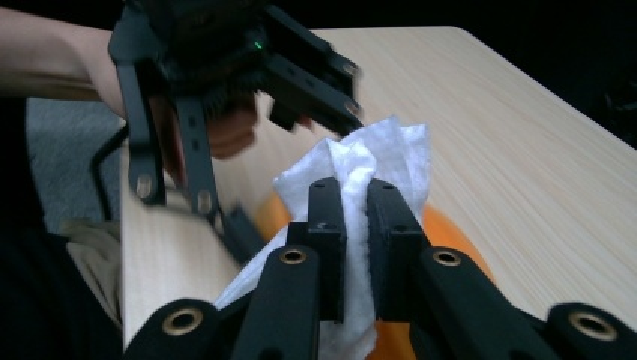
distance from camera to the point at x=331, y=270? 73mm.
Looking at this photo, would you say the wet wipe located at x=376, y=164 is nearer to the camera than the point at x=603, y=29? Yes.
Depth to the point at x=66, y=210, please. 998mm.
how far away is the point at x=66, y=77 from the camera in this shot 232mm.
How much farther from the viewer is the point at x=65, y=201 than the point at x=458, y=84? 535mm.
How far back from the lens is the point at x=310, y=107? 162mm.
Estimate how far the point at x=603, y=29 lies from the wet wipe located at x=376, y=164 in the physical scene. 1685mm.
